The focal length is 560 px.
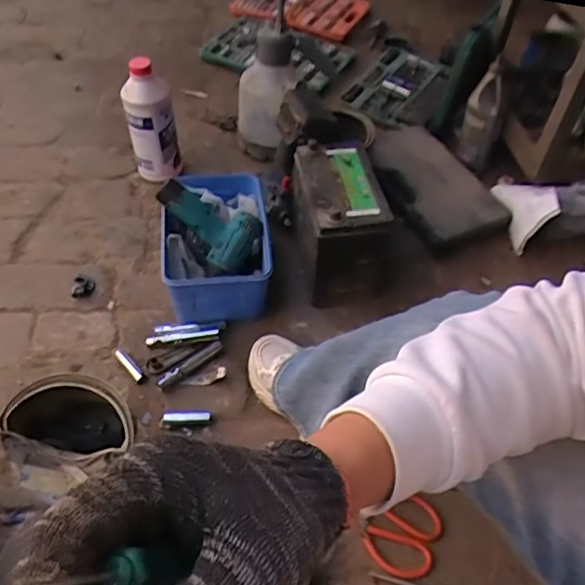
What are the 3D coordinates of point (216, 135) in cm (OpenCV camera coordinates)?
(-15.4, -32.0, 113.5)

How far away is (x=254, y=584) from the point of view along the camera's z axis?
0.180m

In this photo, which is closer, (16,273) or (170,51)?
(16,273)

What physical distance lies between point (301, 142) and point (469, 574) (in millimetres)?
671

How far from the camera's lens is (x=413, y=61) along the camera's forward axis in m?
1.103

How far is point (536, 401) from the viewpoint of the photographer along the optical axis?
1.051 ft

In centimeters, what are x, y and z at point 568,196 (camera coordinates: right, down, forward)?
(56.0, -19.4, 112.9)

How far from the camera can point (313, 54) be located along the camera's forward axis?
2.917 ft

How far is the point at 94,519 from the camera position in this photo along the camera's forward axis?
17.2 centimetres

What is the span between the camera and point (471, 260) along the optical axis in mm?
1150

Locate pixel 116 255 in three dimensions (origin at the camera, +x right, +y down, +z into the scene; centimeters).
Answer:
(-32.0, -6.7, 101.1)

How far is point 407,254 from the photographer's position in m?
1.019

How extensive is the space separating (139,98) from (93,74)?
1.308ft

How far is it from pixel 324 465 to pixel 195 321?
2.324 ft

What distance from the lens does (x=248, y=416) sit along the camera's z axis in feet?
2.794

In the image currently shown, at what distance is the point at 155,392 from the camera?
867mm

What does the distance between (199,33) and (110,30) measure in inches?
9.67

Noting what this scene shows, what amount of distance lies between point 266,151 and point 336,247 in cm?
30.5

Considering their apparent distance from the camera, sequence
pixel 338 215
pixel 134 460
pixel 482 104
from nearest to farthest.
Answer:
pixel 134 460
pixel 338 215
pixel 482 104

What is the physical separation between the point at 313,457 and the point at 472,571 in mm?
631

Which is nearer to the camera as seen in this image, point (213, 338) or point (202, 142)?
point (213, 338)

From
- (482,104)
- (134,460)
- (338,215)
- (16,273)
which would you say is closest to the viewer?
(134,460)
